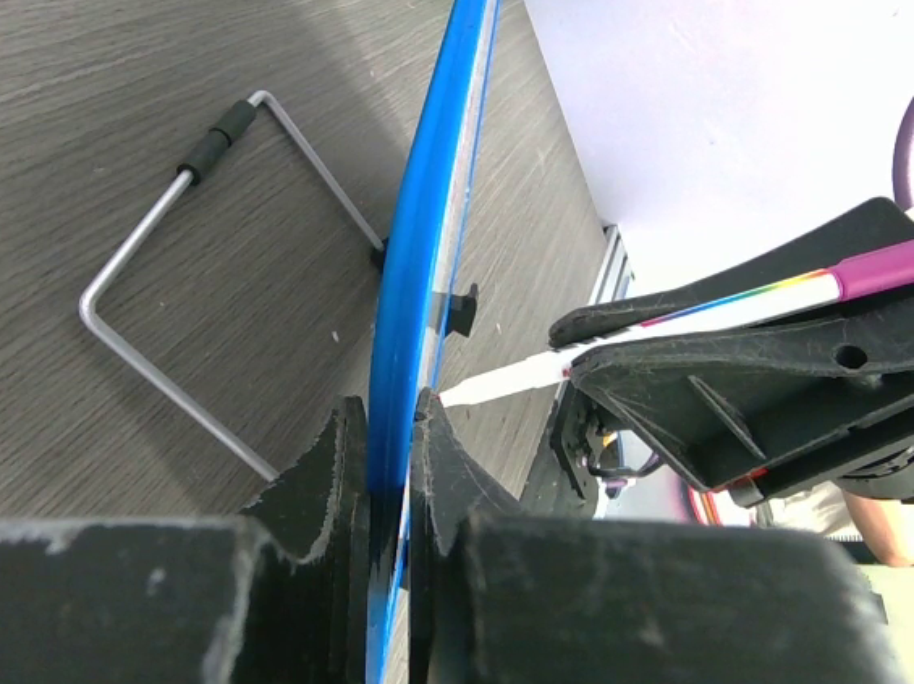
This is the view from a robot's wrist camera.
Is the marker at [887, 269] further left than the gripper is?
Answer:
nope
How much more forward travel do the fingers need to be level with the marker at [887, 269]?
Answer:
5.3 cm
